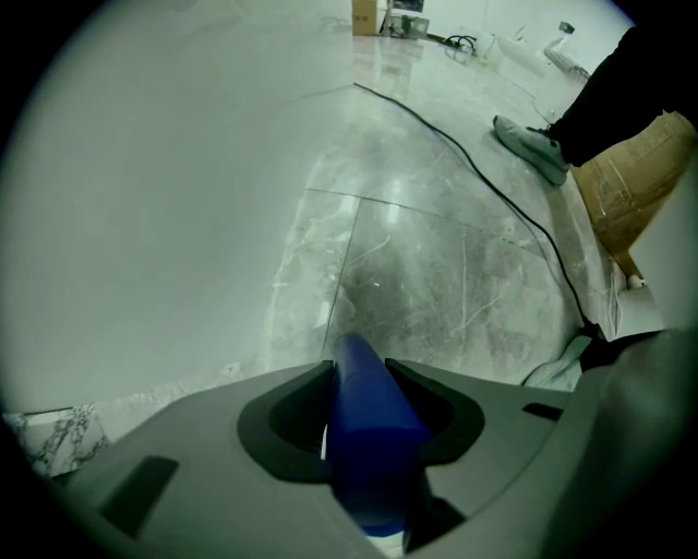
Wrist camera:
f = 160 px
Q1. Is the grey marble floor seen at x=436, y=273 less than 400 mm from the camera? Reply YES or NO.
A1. YES

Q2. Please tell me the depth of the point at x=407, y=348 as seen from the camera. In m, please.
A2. 0.216

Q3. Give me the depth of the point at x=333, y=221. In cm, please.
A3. 24.6

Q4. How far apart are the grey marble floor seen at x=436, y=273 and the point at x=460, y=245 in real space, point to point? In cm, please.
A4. 6.9

